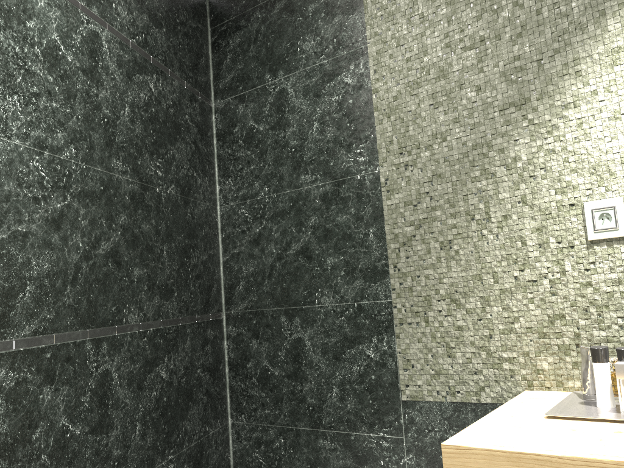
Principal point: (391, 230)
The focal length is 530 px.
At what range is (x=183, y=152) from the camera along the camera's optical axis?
2.49 meters

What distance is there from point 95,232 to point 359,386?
1.18m

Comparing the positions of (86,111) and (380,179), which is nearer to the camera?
(86,111)

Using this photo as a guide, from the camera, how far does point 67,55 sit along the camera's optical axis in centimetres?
176

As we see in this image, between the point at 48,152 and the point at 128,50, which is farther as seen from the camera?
the point at 128,50

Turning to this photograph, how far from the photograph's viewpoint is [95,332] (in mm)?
1760

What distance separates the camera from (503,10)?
1.99 meters

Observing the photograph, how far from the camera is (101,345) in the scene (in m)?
1.78

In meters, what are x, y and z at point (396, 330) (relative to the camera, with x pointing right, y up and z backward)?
(0.02, -0.41, -2.18)

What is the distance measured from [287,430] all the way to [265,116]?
1.51 m

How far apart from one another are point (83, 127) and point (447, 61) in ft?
4.38

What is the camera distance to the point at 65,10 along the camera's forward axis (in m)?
1.77

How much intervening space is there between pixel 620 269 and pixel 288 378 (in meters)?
1.55

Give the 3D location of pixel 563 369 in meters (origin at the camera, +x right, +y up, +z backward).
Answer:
(0.58, -0.47, -1.81)

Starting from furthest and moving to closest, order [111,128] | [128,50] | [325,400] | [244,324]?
[244,324] → [325,400] → [128,50] → [111,128]

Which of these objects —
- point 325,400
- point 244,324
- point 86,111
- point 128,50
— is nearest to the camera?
point 86,111

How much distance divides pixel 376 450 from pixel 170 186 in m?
1.44

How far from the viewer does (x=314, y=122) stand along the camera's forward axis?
2.47m

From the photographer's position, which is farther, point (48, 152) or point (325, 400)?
point (325, 400)

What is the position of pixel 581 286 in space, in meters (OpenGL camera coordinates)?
(0.64, -0.19, -1.79)

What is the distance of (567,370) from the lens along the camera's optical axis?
1.80 meters

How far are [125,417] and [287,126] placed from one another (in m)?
1.42

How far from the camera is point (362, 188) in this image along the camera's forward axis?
2305 mm
